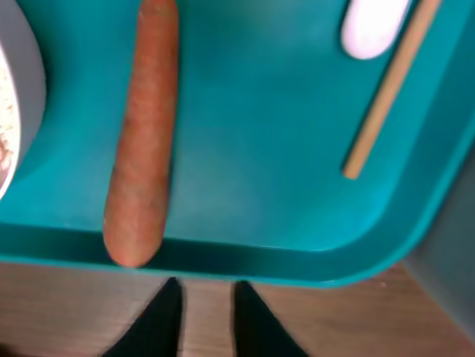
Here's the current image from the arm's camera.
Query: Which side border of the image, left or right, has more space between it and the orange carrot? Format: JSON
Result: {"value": "right"}
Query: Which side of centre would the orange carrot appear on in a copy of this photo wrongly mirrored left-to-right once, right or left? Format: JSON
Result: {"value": "right"}
